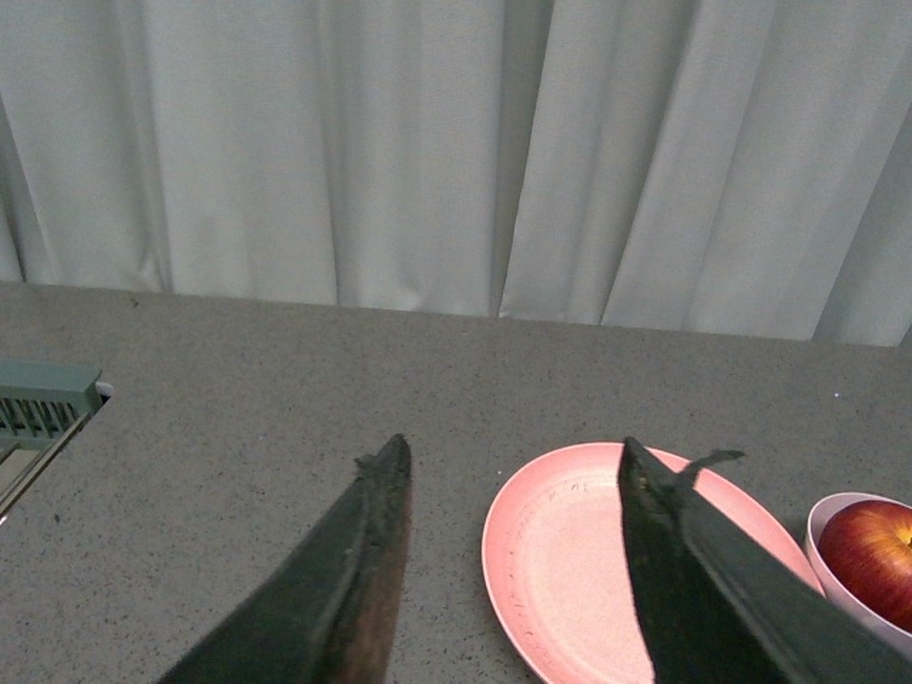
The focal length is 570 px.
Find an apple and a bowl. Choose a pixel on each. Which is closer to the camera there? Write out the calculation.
Apple: at (865, 540), depth ≈ 36.6 cm
Bowl: at (828, 506), depth ≈ 42.3 cm
Depths: 36.6 < 42.3
Answer: apple
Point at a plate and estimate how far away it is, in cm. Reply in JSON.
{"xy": [552, 542], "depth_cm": 41.7}
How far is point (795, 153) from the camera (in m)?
0.580
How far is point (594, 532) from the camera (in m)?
0.428
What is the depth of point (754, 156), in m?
0.588
